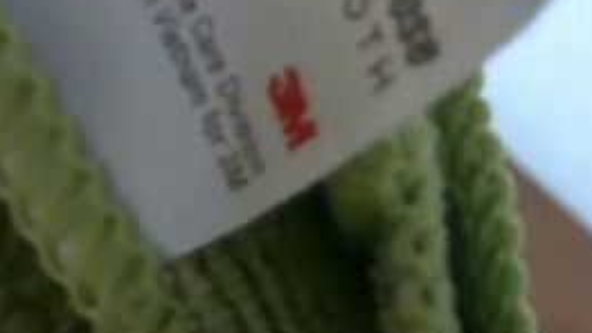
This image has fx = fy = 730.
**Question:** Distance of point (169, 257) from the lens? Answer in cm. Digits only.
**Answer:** 8.4

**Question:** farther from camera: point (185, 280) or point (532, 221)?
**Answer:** point (532, 221)

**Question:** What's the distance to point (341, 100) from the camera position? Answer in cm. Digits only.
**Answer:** 7.7

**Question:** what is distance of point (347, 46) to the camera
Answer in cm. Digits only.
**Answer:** 7.6

